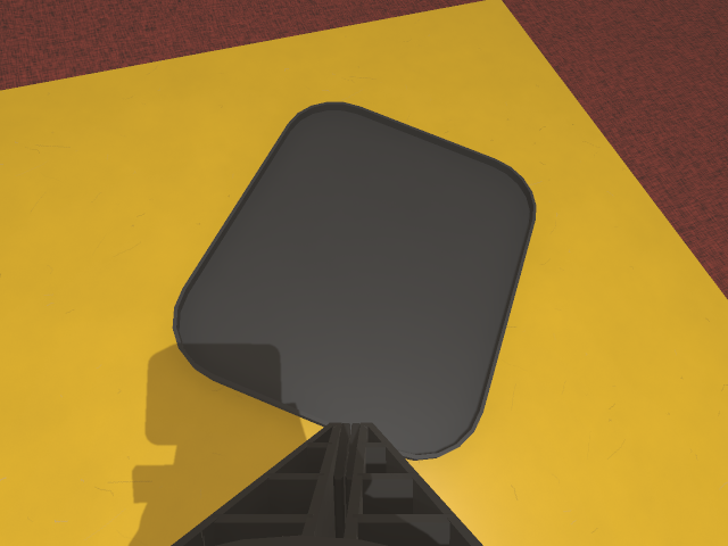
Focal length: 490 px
Range to the tray at <363, 279>?
A) 126 millimeters
B) 187 millimeters
C) 276 millimeters
D) 408 millimeters
Answer: D)
Is point <614, 68> further away from the camera than point <522, 297>?
A) No
B) Yes
Answer: B)
How much distance lies between point <427, 198> and the tray at <363, 279>, point to point?
A) 104 millimeters
B) 12 millimeters
C) 24 millimeters
D) 50 millimeters
Answer: A)
